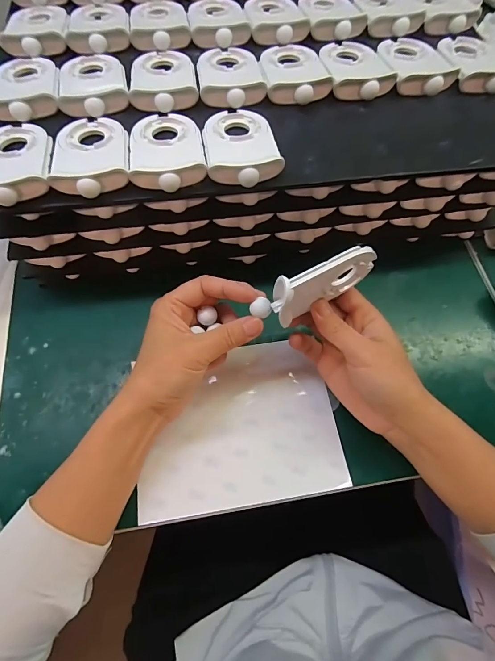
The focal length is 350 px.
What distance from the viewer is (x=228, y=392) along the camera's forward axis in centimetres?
32.4

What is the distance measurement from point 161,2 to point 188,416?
17.14 inches

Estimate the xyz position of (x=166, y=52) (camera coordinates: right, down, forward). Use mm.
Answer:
(-78, -268, 341)

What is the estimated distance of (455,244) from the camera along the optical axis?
15.59 inches

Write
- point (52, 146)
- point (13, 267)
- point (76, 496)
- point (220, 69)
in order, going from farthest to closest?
1. point (13, 267)
2. point (220, 69)
3. point (52, 146)
4. point (76, 496)

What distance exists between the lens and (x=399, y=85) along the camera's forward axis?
1.061ft

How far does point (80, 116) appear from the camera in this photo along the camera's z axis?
306mm

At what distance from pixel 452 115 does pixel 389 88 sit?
0.06 meters

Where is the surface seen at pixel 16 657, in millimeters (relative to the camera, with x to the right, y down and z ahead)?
(-138, 195, 212)

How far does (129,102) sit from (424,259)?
331mm

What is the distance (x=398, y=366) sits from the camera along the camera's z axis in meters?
0.26

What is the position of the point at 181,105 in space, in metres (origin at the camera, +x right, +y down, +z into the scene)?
(-0.058, -0.198, 0.311)

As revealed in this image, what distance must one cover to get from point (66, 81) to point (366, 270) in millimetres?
311

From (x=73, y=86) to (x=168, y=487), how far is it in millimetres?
355

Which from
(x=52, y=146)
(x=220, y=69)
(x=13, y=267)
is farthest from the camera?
(x=13, y=267)

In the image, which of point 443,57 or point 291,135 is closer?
point 291,135

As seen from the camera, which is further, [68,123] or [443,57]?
[443,57]

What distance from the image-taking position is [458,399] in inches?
12.91

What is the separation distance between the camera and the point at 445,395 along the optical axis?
329mm

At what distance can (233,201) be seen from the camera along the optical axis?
11.84 inches

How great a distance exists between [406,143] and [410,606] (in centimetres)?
43.8

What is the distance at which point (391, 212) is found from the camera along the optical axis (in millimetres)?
336

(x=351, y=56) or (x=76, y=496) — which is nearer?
(x=76, y=496)
